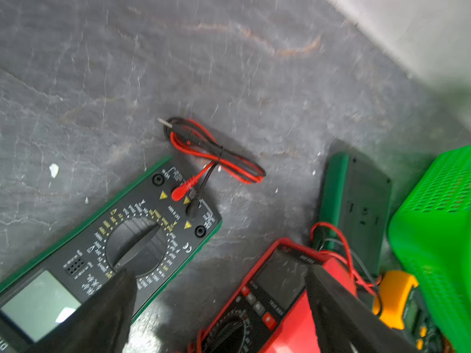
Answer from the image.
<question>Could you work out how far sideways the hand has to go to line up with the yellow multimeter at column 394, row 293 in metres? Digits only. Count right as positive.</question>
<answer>0.210</answer>
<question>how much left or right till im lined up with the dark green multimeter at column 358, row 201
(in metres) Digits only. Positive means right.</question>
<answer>0.157</answer>
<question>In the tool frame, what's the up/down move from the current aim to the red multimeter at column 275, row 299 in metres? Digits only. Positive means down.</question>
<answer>0.072</answer>
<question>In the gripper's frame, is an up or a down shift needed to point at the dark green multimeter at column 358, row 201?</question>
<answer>down</answer>
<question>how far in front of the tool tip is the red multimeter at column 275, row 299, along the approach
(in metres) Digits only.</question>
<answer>0.035</answer>
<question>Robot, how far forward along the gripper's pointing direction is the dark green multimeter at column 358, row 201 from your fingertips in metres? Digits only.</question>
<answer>0.124</answer>
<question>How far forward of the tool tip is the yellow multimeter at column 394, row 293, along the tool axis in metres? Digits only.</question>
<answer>0.087</answer>
